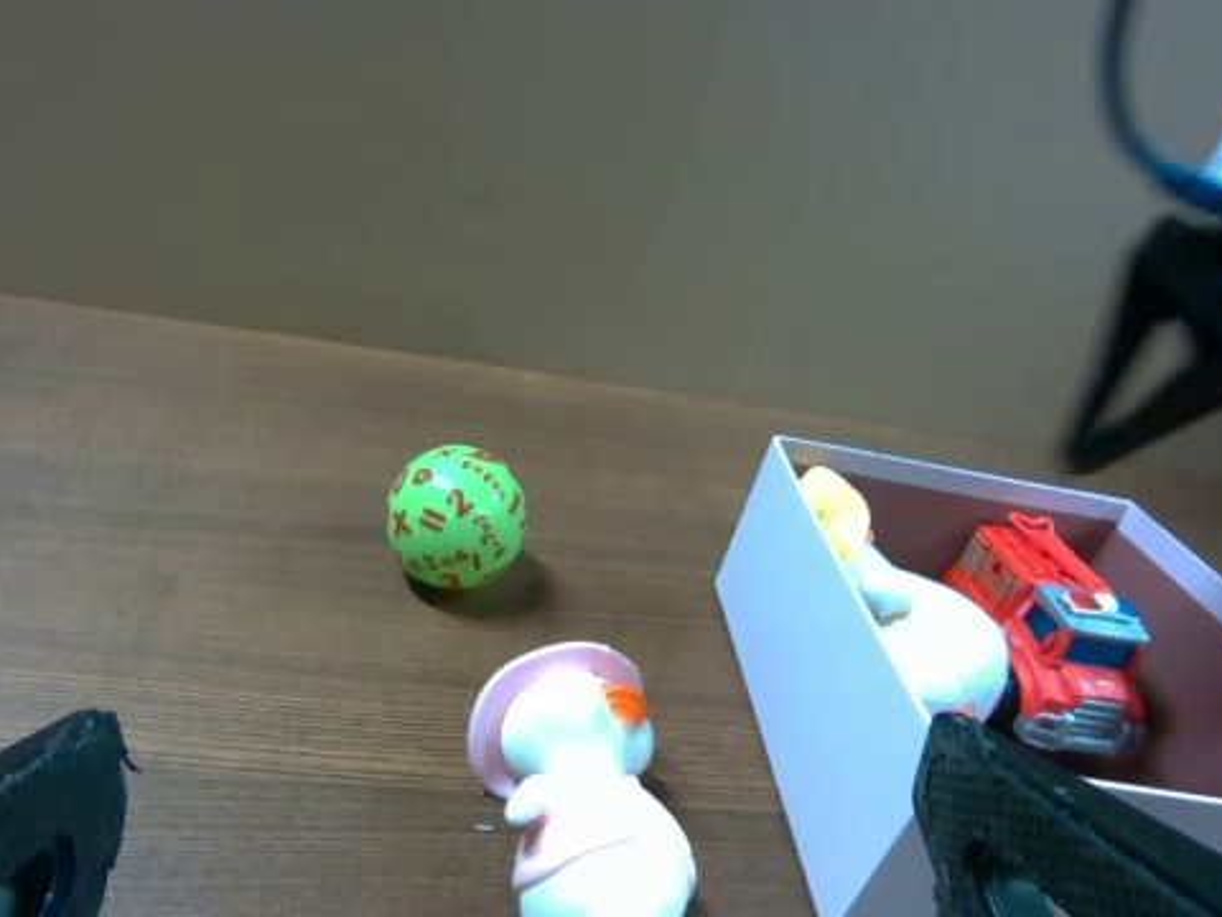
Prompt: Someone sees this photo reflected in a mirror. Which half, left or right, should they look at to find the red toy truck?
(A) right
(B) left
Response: B

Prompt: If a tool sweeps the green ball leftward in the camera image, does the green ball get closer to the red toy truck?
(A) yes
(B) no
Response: B

